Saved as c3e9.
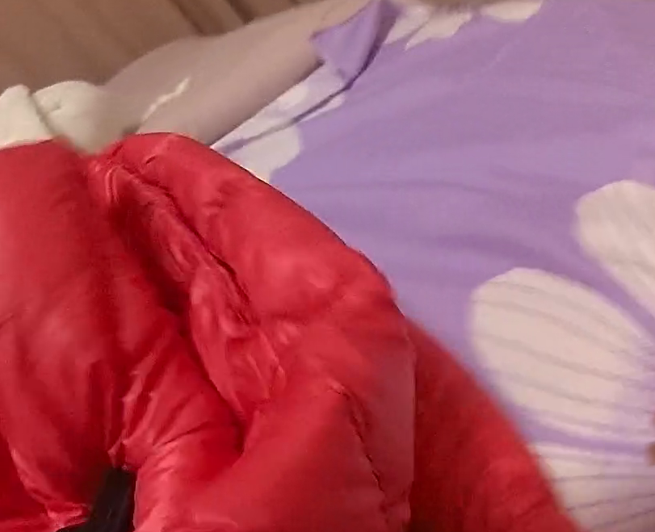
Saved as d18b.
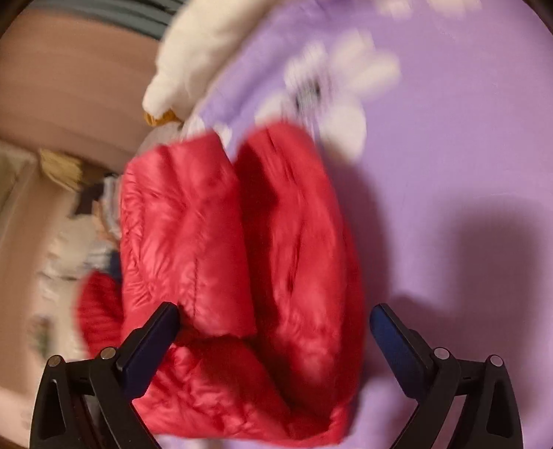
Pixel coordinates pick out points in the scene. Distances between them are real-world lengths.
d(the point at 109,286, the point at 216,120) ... 58 cm
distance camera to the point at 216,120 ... 40 cm
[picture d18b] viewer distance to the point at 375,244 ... 15 cm
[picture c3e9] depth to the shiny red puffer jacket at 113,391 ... 9 cm
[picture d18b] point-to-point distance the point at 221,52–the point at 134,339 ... 47 cm
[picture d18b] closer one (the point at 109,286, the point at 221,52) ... the point at 221,52
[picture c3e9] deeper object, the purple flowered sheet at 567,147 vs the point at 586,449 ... the purple flowered sheet at 567,147
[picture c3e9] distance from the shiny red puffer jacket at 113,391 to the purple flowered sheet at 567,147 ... 23 cm
